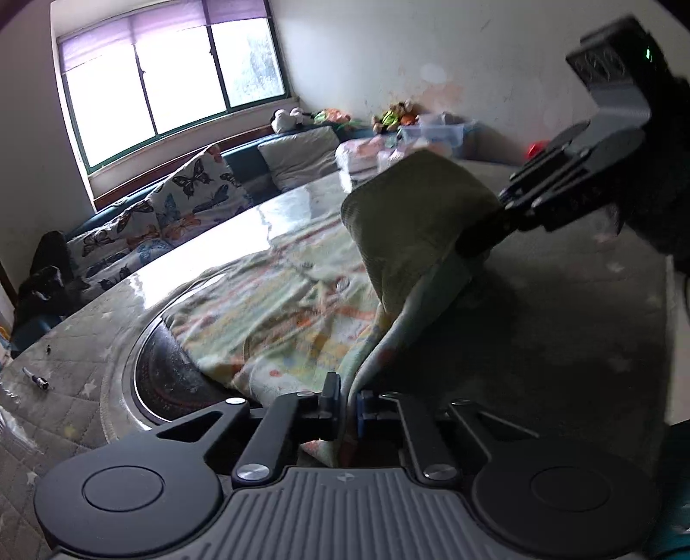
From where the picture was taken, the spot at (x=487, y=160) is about 68 in away.
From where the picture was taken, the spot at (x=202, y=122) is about 90 in away.
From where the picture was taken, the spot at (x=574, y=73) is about 40 in away.
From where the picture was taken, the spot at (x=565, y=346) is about 8 in away.
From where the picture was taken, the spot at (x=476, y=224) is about 7 in away.
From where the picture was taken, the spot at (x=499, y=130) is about 62 in away.
